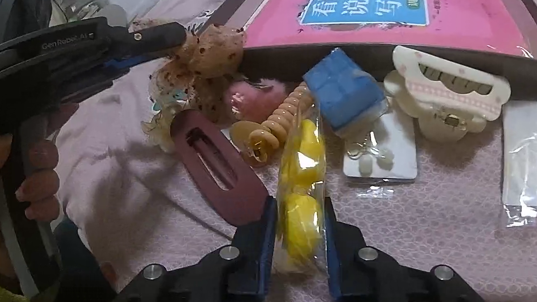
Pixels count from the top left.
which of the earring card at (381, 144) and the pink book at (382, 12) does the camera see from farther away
pink book
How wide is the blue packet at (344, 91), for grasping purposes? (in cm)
3.0
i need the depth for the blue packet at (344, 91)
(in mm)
121
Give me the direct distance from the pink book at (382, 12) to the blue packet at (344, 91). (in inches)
5.4
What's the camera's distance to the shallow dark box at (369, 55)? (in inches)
5.5
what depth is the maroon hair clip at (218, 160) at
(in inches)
6.1
